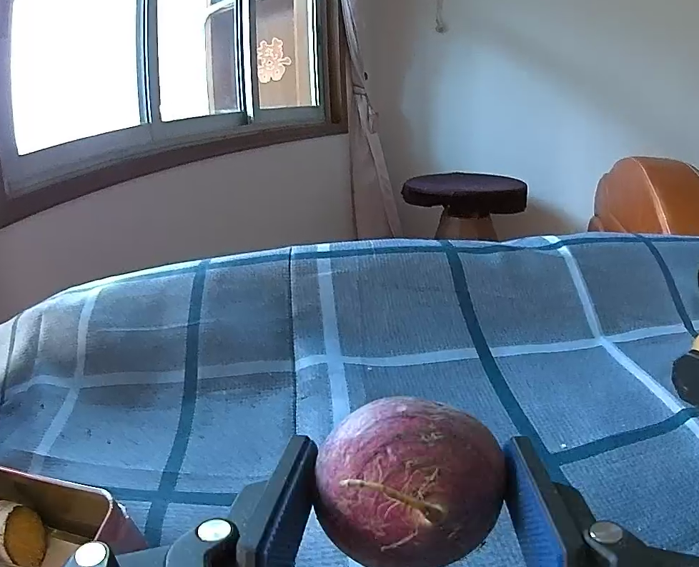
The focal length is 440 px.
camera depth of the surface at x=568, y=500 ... 78 millimetres
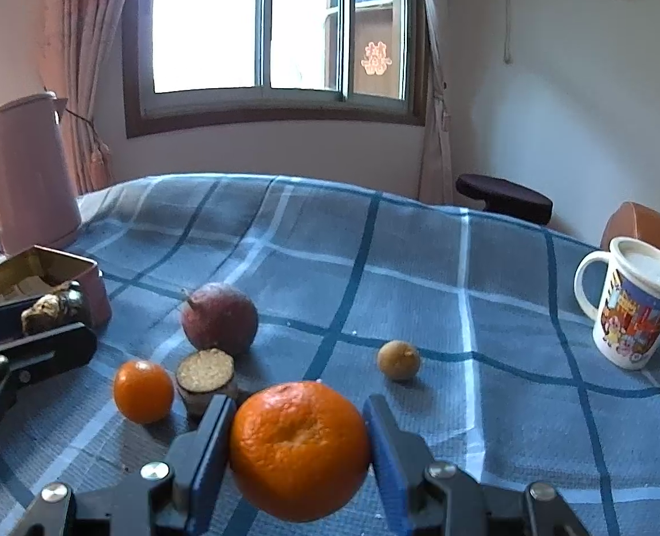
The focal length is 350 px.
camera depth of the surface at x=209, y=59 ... 1207 millimetres
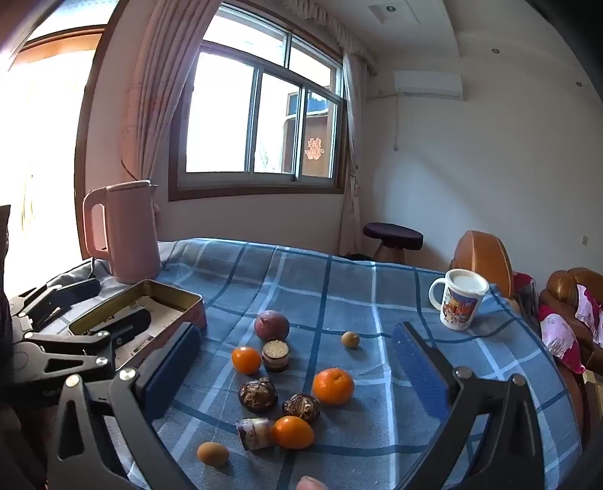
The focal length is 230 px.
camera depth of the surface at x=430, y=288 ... 418 millimetres
